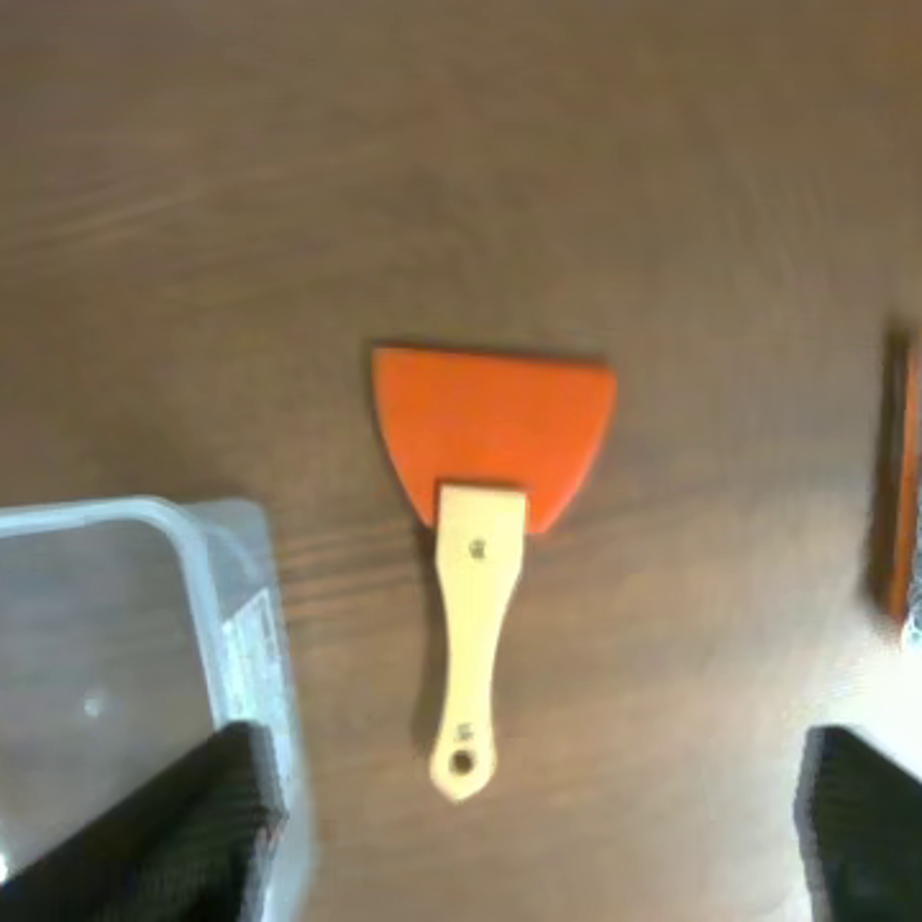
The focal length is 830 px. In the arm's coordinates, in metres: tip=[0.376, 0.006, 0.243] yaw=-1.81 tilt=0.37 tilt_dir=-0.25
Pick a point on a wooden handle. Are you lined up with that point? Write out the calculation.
Wooden handle: at (480, 513)
Spot straight below the gripper: (527, 512)
Error right in the image ≈ -0.019 m
Error up in the image ≈ -0.001 m
Image right, in the arm's axes = (cos(yaw), sin(yaw)) = (cos(-1.81), sin(-1.81)) = (-0.237, -0.972)
Image up, in the arm's axes = (-sin(yaw), cos(yaw)) = (0.972, -0.237)
Move = error right * image right + error up * image up = -0.019 * (-0.237, -0.972) + (-0.001) * (0.972, -0.237) = (0.004, 0.019) m
Target = tip + move = (0.376, 0.006) + (0.004, 0.019) = (0.380, 0.025) m
Length of the move = sqrt(0.004^2 + 0.019^2) = 0.019 m
Lined up (within 0.02 m)? 0.019 < 0.02, so yes
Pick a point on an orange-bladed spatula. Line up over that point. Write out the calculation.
Orange-bladed spatula: at (493, 418)
Spot straight below the gripper: (527, 512)
Error right in the image ≈ -0.014 m
Error up in the image ≈ 0.038 m
Image right, in the arm's axes = (cos(yaw), sin(yaw)) = (cos(-1.81), sin(-1.81)) = (-0.237, -0.972)
Image up, in the arm's axes = (-sin(yaw), cos(yaw)) = (0.972, -0.237)
Move = error right * image right + error up * image up = -0.014 * (-0.237, -0.972) + 0.038 * (0.972, -0.237) = (0.040, 0.005) m
Target = tip + move = (0.376, 0.006) + (0.040, 0.005) = (0.416, 0.011) m
Length of the move = sqrt(0.040^2 + 0.005^2) = 0.040 m
Lined up before the move (within 0.02 m)? 0.040 >= 0.02, so no
